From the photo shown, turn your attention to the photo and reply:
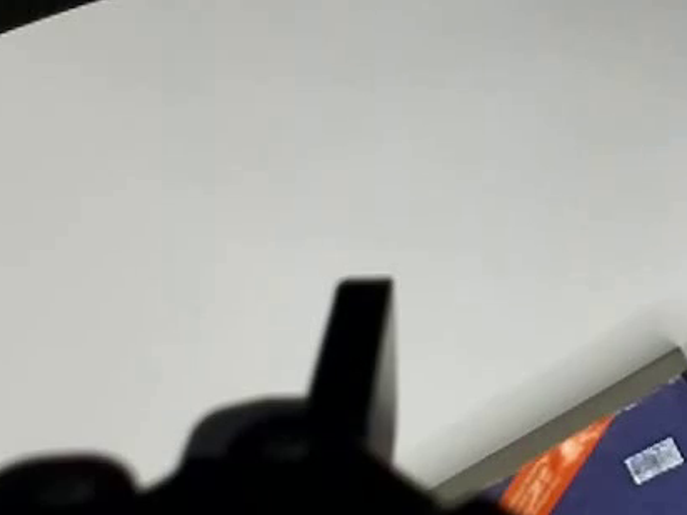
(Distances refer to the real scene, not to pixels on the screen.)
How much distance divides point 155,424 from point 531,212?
23.3 cm

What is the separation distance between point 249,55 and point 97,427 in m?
0.22

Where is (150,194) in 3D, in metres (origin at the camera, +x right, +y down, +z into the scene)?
(-0.100, -0.034, 0.664)

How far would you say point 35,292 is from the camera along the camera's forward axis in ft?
2.25

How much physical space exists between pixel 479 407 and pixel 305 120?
17.6 centimetres

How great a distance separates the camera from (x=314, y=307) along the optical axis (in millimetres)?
656

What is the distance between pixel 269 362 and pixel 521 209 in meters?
0.16

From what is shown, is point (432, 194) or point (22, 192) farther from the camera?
point (22, 192)

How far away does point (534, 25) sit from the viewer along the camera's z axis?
0.61 metres

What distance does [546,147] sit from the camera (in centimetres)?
62.0

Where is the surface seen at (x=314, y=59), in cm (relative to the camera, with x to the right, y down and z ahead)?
(-1.4, -10.3, 63.6)

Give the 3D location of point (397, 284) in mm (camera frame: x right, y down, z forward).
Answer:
(29, 14, 646)

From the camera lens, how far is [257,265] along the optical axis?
0.66 metres

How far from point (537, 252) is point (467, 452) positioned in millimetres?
114

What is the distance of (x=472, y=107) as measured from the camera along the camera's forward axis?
24.58 inches

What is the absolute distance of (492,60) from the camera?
24.36 inches

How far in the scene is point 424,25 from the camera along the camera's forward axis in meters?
0.62

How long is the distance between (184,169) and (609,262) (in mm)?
229

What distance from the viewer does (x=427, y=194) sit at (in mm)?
635
